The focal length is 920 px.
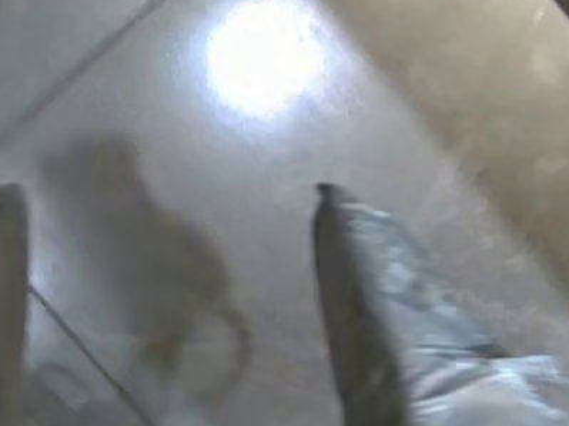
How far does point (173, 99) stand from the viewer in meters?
0.75

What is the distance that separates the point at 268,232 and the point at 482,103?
0.625ft

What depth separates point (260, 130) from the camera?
29.69 inches

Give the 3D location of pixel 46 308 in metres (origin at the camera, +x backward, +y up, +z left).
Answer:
(-0.758, -0.080, 0.199)

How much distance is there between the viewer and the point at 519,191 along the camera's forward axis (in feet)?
2.55

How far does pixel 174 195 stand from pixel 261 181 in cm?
7.0

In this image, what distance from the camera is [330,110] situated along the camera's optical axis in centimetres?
75.7

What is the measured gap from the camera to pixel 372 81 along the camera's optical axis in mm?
758

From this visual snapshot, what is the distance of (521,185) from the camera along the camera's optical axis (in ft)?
2.55

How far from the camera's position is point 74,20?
2.405ft

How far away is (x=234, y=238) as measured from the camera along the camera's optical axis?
762 millimetres

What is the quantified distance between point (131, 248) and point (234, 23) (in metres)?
0.20

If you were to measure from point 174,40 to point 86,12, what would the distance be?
0.07 meters

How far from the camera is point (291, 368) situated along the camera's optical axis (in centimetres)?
77.8

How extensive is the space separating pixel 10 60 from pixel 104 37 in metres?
0.08

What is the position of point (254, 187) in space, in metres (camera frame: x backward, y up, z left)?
(-0.759, 0.020, 0.026)

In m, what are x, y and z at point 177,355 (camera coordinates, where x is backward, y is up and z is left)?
(-0.769, -0.119, 0.089)
